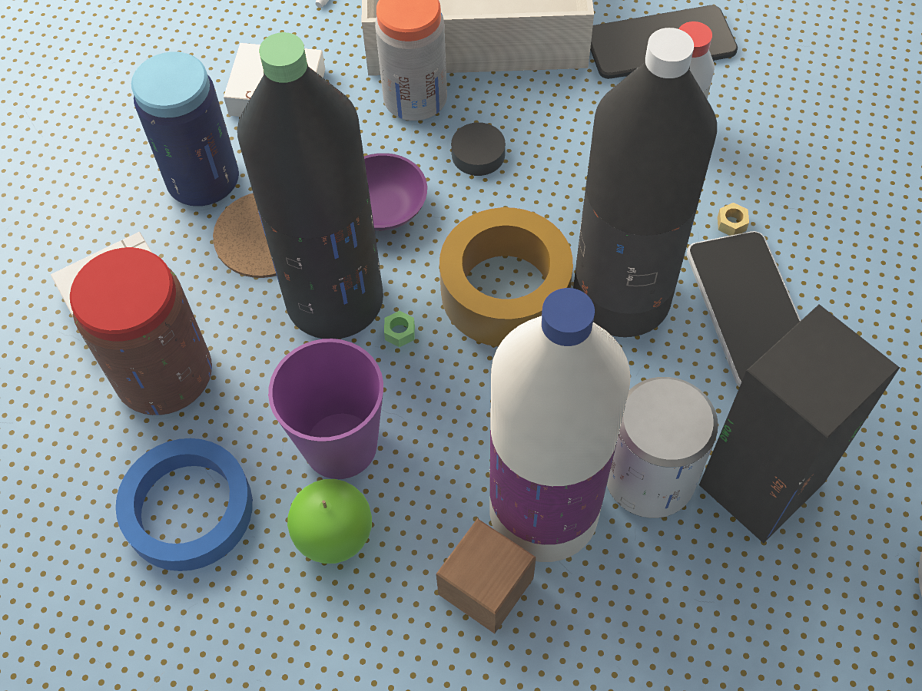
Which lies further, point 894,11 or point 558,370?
point 894,11

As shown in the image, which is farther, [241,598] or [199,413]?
[199,413]

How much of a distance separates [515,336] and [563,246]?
29.6 cm

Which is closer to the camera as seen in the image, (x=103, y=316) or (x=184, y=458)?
(x=103, y=316)

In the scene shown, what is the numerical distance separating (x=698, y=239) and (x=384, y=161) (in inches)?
11.79

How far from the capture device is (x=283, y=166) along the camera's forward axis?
2.668ft

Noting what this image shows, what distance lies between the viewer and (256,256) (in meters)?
1.058

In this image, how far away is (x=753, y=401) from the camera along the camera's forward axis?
0.792 metres

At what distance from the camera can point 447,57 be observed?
1.149m

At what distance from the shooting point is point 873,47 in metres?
1.175

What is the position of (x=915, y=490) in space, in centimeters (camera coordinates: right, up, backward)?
(36.8, -11.8, -93.9)

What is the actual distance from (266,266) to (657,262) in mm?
358

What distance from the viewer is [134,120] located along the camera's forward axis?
1145 millimetres

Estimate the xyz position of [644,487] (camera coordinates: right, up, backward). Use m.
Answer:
(0.139, -0.108, -0.880)

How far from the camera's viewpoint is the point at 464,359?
100.6cm

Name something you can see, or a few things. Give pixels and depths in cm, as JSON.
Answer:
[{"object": "jar", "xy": [140, 330], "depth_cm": 87.1}]

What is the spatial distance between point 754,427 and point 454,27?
1.695 feet

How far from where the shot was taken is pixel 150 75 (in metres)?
0.987
